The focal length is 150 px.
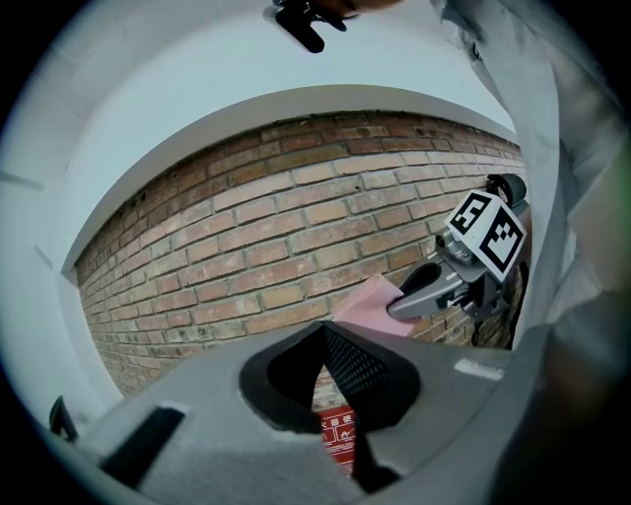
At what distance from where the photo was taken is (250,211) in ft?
1.22

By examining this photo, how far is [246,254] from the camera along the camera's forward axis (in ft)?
1.21

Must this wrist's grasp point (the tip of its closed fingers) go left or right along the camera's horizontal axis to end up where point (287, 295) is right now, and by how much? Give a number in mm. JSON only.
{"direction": "left", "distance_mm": 86}

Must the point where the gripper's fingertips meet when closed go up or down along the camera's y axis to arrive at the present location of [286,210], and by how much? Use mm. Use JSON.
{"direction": "up", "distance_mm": 159}

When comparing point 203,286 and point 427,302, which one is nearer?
point 427,302

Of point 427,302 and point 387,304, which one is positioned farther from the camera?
point 387,304

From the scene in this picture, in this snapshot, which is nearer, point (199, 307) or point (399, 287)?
point (399, 287)

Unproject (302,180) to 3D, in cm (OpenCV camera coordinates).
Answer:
(-4.2, -19.2, 38.0)

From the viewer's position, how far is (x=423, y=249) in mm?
395

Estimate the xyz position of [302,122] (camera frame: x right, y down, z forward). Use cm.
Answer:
(-4.8, -40.4, 38.1)

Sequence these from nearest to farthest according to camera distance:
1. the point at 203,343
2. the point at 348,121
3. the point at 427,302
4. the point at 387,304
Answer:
the point at 427,302, the point at 387,304, the point at 203,343, the point at 348,121

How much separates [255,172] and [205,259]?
0.29 metres

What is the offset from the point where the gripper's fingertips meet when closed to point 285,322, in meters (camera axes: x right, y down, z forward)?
(-0.094, 0.138, 0.259)

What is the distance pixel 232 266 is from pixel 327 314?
11.27 inches

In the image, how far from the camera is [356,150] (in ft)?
1.28

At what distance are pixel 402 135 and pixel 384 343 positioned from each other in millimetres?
621

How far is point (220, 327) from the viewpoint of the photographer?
0.36 metres

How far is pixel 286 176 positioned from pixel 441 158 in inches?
22.49

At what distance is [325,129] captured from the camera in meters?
0.39

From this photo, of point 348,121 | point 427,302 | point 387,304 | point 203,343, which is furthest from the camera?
point 348,121

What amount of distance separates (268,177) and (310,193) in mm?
127

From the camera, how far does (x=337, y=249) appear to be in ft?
1.25

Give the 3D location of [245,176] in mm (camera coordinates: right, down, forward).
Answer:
(-203, -212, 371)

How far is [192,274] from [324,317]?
1.314 feet

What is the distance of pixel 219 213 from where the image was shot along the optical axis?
36.8 cm

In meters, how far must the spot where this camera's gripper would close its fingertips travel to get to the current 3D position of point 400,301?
0.12

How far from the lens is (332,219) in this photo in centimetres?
38.3
